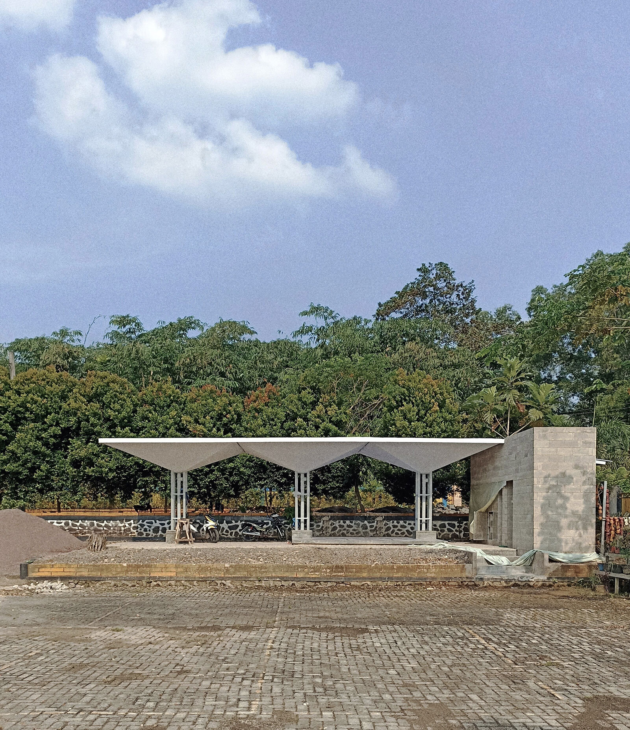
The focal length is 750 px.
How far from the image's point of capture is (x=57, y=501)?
22.3 metres

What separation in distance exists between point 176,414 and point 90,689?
53.7ft

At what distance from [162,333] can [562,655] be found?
26749 millimetres

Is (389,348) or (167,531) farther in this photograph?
(389,348)

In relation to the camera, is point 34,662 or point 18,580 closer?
point 34,662

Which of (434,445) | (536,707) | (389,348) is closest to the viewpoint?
(536,707)

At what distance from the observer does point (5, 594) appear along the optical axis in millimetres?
11898

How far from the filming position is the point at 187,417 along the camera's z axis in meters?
22.0

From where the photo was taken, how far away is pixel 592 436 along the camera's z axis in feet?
49.3

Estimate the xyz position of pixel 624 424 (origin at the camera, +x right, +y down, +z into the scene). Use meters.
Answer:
(9.55, 1.82, 23.14)

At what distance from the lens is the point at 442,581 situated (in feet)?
44.7

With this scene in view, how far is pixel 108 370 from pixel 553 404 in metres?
16.6

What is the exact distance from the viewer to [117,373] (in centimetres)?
2930

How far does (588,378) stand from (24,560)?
22.8 metres

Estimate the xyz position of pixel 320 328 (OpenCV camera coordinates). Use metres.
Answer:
(0.22, -1.50, 30.69)

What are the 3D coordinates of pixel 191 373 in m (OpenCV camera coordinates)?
(-4.86, 0.32, 29.44)

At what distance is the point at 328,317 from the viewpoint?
103 ft

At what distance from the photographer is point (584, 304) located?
61.5 feet

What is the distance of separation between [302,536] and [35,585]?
23.0 ft

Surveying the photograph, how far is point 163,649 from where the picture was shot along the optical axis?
25.4 feet

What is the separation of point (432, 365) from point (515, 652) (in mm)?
20600

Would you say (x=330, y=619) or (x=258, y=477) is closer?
(x=330, y=619)

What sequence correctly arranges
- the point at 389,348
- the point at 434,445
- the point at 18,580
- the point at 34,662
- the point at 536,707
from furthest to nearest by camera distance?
1. the point at 389,348
2. the point at 434,445
3. the point at 18,580
4. the point at 34,662
5. the point at 536,707
